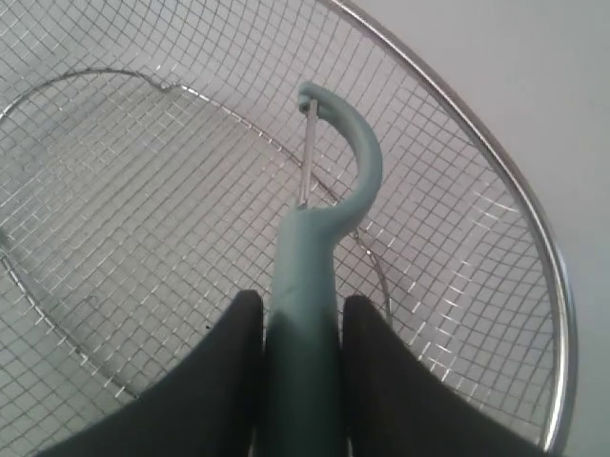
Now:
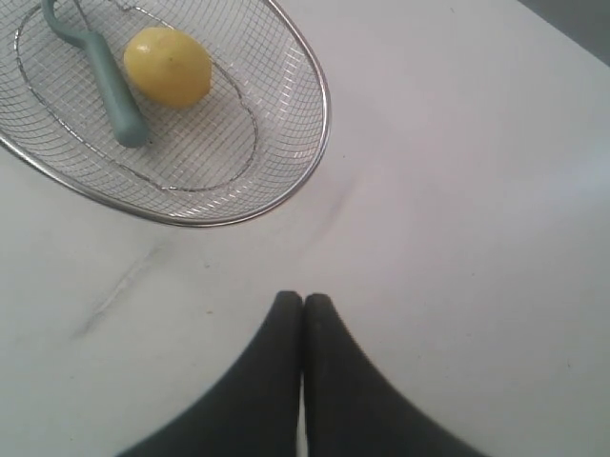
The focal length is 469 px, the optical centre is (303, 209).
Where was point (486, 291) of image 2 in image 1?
out of view
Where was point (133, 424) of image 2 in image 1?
out of view
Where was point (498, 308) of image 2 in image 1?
out of view
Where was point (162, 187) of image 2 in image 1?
hidden
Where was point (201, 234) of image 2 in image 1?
out of view
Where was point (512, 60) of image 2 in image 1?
out of view
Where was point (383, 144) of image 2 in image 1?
out of view
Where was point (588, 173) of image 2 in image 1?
out of view
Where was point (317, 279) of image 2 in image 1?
out of view
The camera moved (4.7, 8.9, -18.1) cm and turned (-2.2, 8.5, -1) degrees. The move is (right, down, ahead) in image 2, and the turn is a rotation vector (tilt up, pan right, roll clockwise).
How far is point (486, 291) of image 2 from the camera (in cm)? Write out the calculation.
Same point in image 1: out of view, so can't triangulate
Depth ≈ 40.6 cm
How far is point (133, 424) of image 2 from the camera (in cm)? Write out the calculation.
Same point in image 1: out of view, so can't triangulate
Depth ≈ 31.3 cm
